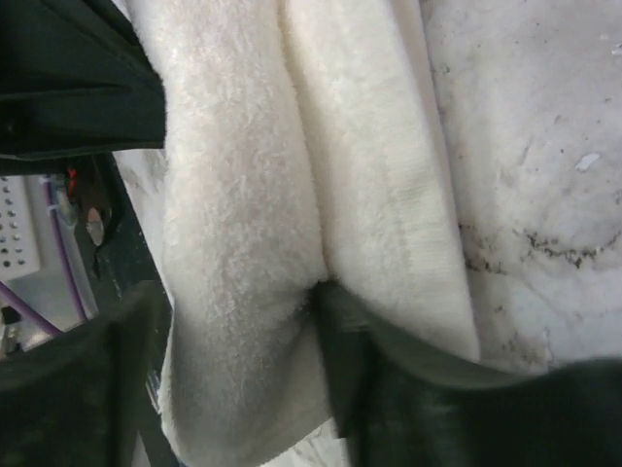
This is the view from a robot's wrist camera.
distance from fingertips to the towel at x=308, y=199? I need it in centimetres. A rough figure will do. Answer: 4 cm.
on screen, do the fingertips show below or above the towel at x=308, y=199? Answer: Below.
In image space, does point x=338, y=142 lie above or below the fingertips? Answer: Above.
